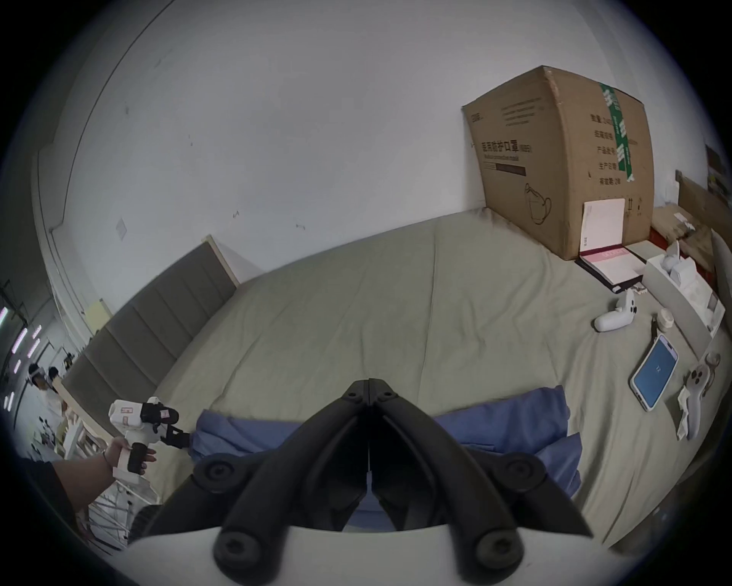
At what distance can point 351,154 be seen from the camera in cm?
84.4

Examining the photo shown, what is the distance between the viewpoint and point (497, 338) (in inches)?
13.18

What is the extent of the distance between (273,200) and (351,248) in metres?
0.487

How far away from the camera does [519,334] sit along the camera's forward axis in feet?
1.053

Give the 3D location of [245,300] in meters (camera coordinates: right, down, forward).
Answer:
(-0.582, 0.036, 0.942)

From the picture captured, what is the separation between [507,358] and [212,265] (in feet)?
4.594

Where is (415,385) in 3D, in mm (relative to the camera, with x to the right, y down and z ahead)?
(80, 149, 325)

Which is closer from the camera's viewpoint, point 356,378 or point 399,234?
point 356,378

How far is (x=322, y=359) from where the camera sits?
446mm

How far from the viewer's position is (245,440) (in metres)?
0.312

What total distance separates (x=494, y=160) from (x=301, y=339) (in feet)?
3.045

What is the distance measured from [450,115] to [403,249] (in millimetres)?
675

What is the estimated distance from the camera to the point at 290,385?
0.408 metres

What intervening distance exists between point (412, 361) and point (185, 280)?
45.01 inches

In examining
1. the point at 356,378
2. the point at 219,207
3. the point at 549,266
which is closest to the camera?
the point at 356,378

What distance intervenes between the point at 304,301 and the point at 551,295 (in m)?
0.691

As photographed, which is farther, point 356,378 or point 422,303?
point 422,303

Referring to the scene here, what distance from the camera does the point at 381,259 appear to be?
759mm

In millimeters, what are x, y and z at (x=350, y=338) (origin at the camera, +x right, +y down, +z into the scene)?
(-34, 101, 471)

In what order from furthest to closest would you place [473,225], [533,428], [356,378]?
[473,225], [356,378], [533,428]

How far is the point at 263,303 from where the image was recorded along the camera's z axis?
0.815m

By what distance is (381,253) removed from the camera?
0.804m

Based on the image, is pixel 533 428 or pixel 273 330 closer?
pixel 533 428
